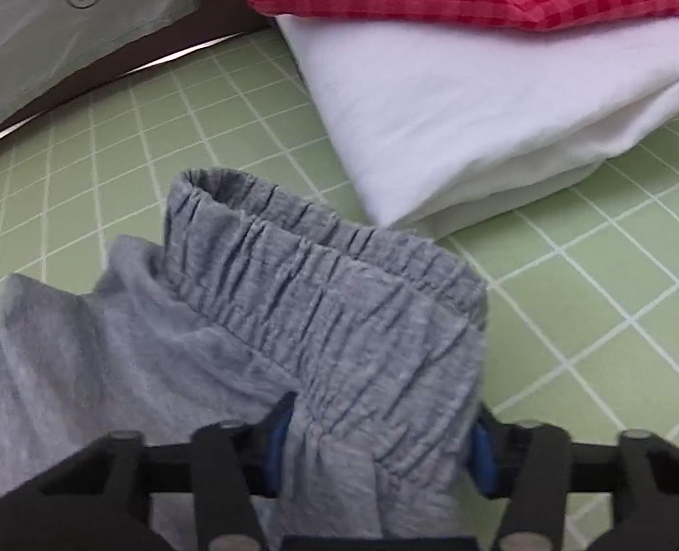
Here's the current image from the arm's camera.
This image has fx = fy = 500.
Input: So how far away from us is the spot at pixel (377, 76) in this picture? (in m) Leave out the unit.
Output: 0.188
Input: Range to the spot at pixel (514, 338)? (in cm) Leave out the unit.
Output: 17.4
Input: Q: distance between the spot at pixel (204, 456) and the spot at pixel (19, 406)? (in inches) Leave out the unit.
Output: 5.3
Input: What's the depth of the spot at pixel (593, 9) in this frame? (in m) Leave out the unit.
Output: 0.189
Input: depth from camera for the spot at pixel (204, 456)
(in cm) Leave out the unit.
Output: 8.2
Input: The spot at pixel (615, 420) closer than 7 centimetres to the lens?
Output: no
